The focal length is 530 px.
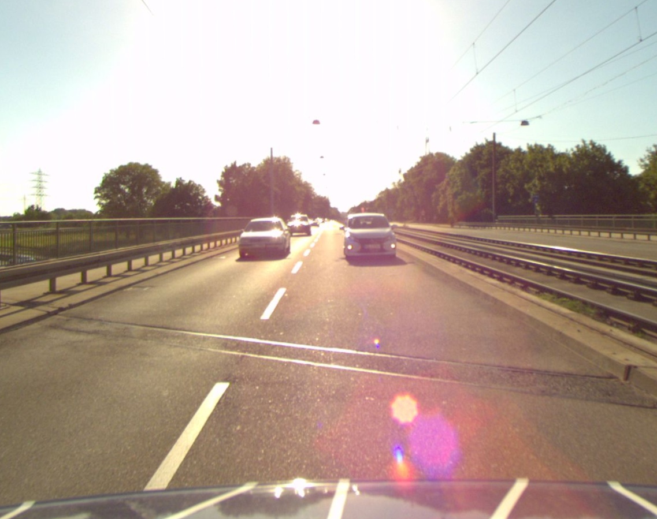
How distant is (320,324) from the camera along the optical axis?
314 inches

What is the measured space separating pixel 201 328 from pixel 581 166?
169ft

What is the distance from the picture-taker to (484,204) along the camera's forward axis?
239 ft

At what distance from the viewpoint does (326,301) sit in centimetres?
986

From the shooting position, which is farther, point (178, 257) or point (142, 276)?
point (178, 257)

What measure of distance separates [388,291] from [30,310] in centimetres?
654

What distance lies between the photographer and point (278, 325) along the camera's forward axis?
317 inches

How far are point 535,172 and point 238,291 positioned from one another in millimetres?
51374

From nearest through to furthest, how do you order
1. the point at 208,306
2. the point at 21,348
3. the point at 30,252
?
the point at 21,348 < the point at 208,306 < the point at 30,252

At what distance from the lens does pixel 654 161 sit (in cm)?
6876

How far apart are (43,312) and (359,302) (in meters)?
5.51

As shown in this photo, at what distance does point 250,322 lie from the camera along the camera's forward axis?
8.29 metres

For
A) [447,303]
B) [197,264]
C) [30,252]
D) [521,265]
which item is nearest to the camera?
[447,303]

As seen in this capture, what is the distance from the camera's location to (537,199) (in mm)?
51809

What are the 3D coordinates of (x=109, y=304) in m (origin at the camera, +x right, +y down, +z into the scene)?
(-4.27, 0.84, 10.55)

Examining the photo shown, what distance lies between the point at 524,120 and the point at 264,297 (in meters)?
29.1

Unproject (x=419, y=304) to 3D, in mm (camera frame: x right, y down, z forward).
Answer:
(1574, 744, 9055)

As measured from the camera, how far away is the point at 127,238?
904 inches

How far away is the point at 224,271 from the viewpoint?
615 inches

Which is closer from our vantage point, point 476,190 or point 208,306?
point 208,306

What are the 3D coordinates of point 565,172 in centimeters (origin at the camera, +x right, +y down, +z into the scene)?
(2371, -876, 5123)

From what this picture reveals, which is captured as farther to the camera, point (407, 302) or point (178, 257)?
point (178, 257)

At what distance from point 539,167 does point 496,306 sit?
5591 cm
